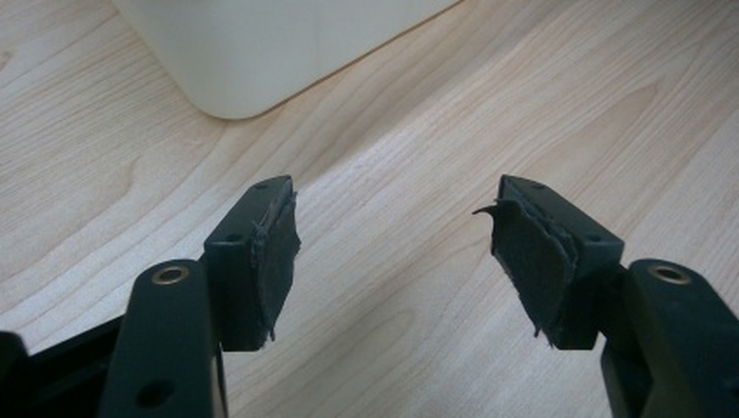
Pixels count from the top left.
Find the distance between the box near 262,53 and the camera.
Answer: about 151 millimetres
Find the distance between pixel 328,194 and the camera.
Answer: about 171 millimetres
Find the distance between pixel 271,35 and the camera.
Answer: about 147 millimetres
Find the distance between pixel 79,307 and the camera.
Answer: about 145 millimetres
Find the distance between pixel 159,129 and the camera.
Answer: about 178 millimetres
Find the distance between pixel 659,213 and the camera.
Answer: about 179 millimetres
